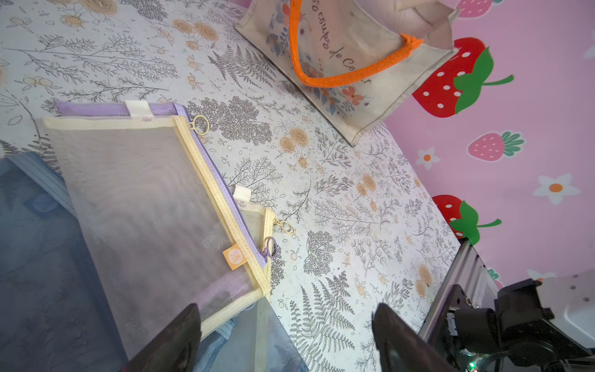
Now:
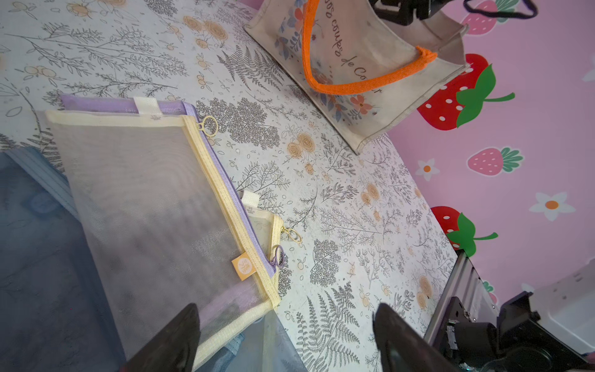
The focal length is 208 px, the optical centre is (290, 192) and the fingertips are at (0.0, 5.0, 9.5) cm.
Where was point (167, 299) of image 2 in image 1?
[161, 287]
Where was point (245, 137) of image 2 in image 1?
[236, 134]
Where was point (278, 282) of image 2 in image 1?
[271, 272]
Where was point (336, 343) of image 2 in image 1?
[330, 329]
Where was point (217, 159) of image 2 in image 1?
[208, 157]
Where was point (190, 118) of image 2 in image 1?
[180, 118]
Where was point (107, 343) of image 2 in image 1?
[106, 329]
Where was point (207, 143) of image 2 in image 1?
[198, 141]
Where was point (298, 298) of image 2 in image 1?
[291, 288]
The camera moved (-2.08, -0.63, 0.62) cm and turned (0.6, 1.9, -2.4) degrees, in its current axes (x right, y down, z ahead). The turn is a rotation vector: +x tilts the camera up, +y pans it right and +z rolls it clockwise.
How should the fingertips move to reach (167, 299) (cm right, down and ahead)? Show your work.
In image 1: (161, 287)
Lens distortion: small
Without the rotation = (161, 287) rotated by (-0.6, -1.9, 2.4) degrees = (147, 286)
Shift in x = 147 − 167 = -20 px
Pixels from centre = 147 − 290 = -143 px
Depth = (focal length × move right − pixels from centre × move ahead) / shift = (208 × (-2.08) − (-143) × 0.62) / (-20) = (-432.64 − (-88.66)) / (-20) = -343.98 / (-20) = 17.2 cm
Right of the camera ≈ -10.2 cm
Down from the camera ≈ 8.2 cm
Offset = (right, down, depth) − fingertips = (-10.2, 8.2, 17.2) − (0.0, 5.0, 9.5) = (-10.2, 3.2, 7.7) cm
Would the fingertips close on that exact spot? no
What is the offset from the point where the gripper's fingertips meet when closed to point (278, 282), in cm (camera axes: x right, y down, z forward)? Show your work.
In image 1: (271, 272)
Lens distortion: small
Without the rotation = (271, 272) rotated by (-0.6, -1.9, 2.4) degrees = (261, 274)
Shift in x = 261 − 278 = -17 px
Pixels from centre = 261 − 290 = -29 px
Depth = (focal length × move right − pixels from centre × move ahead) / shift = (208 × (-2.08) − (-29) × 0.62) / (-17) = (-432.64 − (-17.98)) / (-17) = -414.66 / (-17) = 24.4 cm
Right of the camera ≈ -1.4 cm
Down from the camera ≈ 9.9 cm
Offset = (right, down, depth) − fingertips = (-1.4, 9.9, 24.4) − (0.0, 5.0, 9.5) = (-1.4, 4.9, 14.9) cm
Would the fingertips close on that exact spot? no
